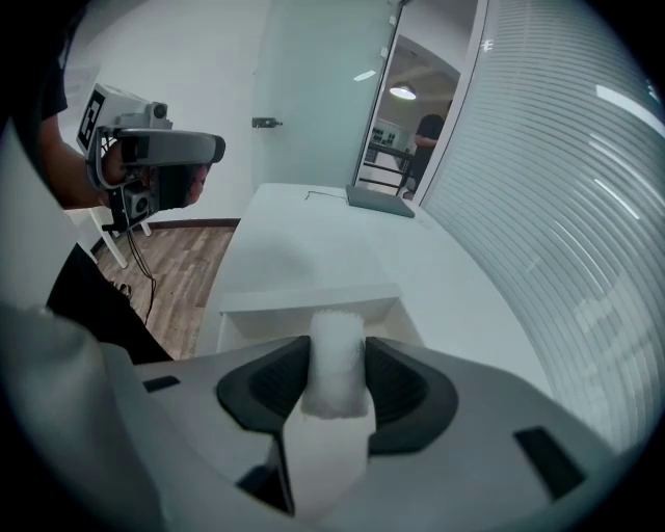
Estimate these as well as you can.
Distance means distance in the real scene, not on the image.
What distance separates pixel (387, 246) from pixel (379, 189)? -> about 1926 millimeters
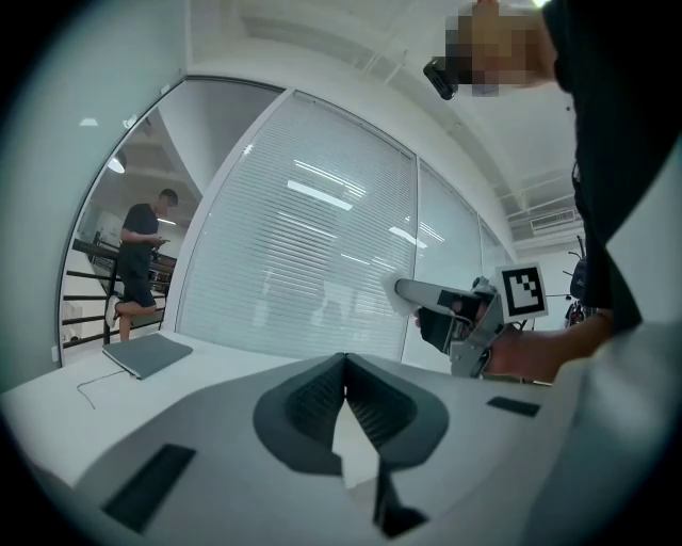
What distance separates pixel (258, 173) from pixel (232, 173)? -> about 117 millimeters
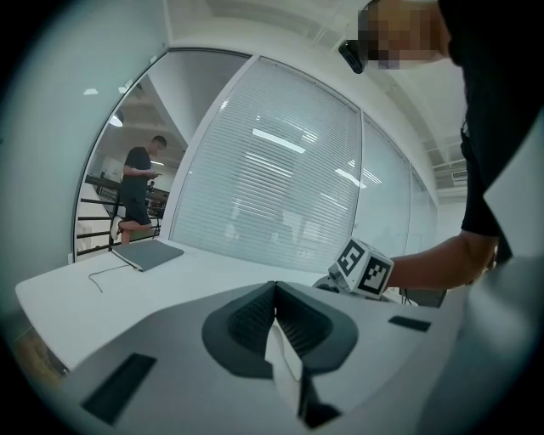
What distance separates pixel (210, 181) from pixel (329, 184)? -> about 697 millimeters
